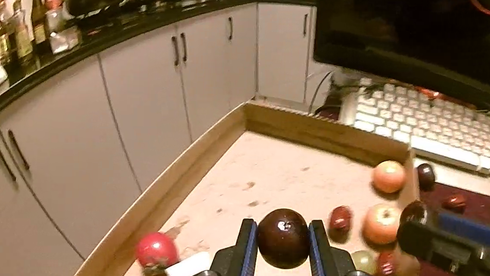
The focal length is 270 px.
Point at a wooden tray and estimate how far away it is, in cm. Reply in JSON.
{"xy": [122, 237], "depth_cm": 16.2}
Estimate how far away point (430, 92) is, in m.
0.377
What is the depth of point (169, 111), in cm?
101.9
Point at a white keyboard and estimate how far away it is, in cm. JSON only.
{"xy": [449, 129], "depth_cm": 31.1}
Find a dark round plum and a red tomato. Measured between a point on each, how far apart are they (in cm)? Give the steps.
Dark round plum: at (283, 243), depth ≈ 10.4 cm
Red tomato: at (156, 249), depth ≈ 15.7 cm
Gap across the image ≈ 8.9 cm
Depth gap = 15.7 − 10.4 = 5.3 cm
Straight-line distance = √(gap across the image² + depth gap²) = √(8.9² + 5.3²) = 10.4 cm
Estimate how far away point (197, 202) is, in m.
0.226
